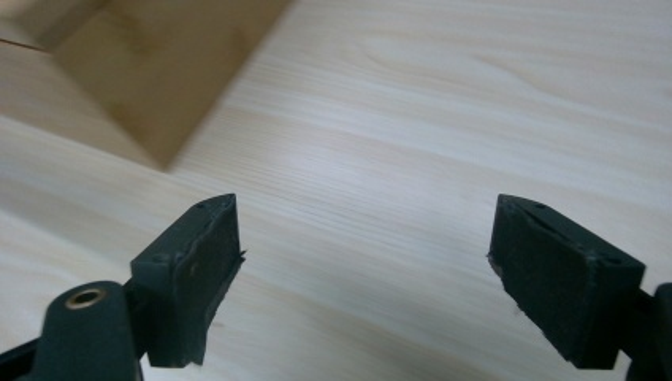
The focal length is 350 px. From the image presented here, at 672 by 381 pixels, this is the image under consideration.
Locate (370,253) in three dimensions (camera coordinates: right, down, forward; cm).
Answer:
(1.4, 2.6, 14.2)

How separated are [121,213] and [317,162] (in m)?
0.100

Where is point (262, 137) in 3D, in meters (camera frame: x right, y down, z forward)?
(-0.038, -0.027, 0.180)

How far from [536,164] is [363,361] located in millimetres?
112

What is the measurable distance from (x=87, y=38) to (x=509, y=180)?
0.577ft

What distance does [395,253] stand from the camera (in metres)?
0.141

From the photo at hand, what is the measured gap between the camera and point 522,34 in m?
0.193

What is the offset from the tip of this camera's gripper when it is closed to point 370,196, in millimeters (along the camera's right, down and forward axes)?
(7, -4, 43)

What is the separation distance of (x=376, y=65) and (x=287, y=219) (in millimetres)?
103

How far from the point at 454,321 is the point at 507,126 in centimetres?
9.6

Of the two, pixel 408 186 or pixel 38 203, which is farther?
pixel 38 203

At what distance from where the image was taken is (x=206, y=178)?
17.1 cm

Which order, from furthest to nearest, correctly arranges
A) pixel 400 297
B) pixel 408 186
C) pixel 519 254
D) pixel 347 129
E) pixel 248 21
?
pixel 248 21 → pixel 347 129 → pixel 408 186 → pixel 400 297 → pixel 519 254

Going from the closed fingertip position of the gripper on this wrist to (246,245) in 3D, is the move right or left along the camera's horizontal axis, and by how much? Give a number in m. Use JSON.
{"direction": "left", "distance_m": 0.048}

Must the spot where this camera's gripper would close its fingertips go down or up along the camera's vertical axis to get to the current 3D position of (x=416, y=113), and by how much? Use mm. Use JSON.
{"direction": "up", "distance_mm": 45}

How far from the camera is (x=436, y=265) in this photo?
0.136 metres

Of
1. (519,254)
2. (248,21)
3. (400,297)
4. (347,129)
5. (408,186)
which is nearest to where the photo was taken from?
(519,254)

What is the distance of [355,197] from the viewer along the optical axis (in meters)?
0.155

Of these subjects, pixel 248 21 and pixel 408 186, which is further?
pixel 248 21

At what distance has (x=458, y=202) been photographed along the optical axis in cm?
14.8

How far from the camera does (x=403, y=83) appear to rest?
18.6 cm

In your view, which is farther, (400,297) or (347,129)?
(347,129)

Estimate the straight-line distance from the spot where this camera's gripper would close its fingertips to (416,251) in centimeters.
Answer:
4.1

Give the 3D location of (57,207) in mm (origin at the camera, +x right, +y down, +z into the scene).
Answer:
(-142, 9, 175)

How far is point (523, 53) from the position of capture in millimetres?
186

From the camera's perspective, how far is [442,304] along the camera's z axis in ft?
0.423

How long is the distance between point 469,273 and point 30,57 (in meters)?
0.177
